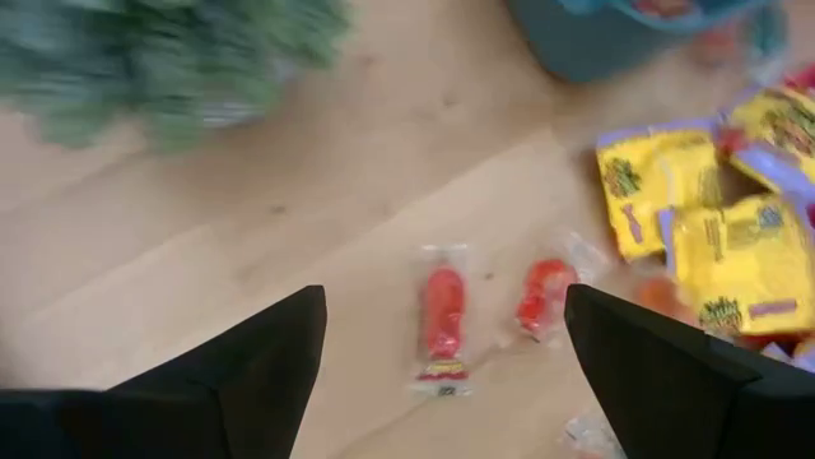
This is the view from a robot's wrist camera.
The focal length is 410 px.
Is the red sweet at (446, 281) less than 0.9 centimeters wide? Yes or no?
no

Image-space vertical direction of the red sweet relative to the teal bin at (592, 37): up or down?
down

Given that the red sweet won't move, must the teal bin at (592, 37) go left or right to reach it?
left

